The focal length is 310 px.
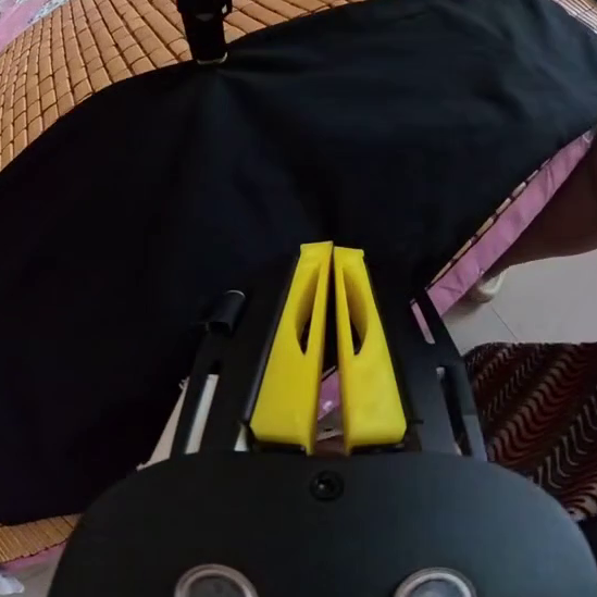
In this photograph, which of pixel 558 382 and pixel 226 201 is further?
pixel 558 382

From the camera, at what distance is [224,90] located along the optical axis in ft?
0.567

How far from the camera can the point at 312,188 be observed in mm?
164

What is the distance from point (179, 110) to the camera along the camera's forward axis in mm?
171

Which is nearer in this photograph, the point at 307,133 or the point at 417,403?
the point at 417,403

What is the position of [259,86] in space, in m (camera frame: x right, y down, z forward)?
(-0.030, -0.139, 0.173)

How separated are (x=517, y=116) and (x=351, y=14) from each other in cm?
16.5

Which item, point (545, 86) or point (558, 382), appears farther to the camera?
point (558, 382)

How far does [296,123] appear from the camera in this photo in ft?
0.545

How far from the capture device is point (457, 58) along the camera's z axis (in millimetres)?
172

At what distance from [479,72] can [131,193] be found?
27.0 centimetres

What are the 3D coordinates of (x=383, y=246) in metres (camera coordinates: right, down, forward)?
(0.046, -0.028, 0.160)

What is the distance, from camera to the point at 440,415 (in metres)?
0.064

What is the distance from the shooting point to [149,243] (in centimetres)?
16.2

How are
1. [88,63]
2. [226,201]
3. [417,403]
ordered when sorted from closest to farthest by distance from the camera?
[417,403] < [226,201] < [88,63]

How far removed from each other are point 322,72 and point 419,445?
0.723ft

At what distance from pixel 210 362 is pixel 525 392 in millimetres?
401

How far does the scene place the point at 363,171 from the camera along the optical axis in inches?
6.32

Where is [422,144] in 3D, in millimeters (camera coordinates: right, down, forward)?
(75, -94, 162)

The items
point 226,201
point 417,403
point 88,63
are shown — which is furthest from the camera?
point 88,63

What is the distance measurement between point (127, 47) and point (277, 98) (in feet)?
0.772

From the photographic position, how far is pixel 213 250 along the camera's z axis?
162 mm

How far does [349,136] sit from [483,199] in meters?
0.095
